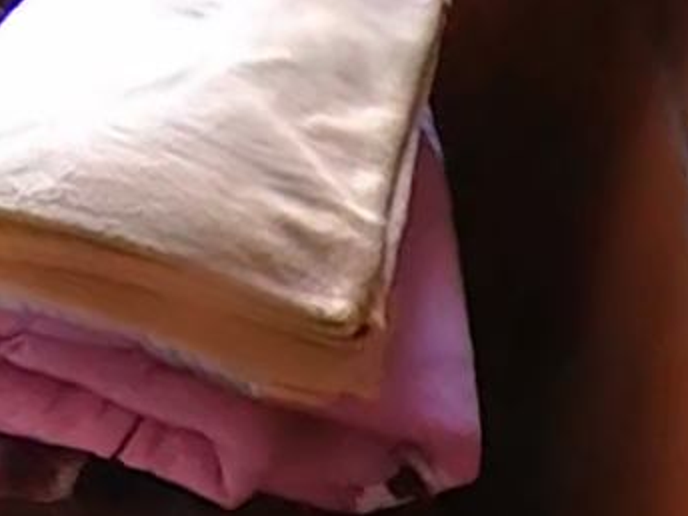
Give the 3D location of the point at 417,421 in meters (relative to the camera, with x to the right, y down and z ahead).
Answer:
(0.054, 0.122, 0.883)

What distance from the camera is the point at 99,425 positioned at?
0.856m

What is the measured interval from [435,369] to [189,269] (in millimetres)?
231

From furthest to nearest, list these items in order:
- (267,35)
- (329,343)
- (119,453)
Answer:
(267,35) > (119,453) > (329,343)

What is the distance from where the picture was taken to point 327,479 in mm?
900

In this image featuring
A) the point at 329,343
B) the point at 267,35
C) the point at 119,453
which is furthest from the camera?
the point at 267,35

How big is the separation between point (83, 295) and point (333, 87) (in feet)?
0.870

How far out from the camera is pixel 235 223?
2.567 ft

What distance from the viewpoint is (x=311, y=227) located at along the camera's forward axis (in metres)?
0.797

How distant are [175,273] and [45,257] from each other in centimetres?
9.2

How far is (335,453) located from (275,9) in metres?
0.404

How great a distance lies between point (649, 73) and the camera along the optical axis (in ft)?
4.237

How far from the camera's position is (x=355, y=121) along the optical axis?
2.977 feet

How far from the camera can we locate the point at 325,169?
857 millimetres

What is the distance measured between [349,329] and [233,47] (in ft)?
1.109

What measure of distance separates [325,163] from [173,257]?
156 millimetres

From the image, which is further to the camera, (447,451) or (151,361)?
(447,451)

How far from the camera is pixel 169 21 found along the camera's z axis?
997 mm

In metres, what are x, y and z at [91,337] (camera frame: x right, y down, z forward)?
(-0.178, 0.056, 0.817)

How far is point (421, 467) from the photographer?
0.919 m

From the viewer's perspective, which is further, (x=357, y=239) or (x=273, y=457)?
(x=273, y=457)

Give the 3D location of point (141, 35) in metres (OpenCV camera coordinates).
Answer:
(-0.171, -0.188, 0.987)
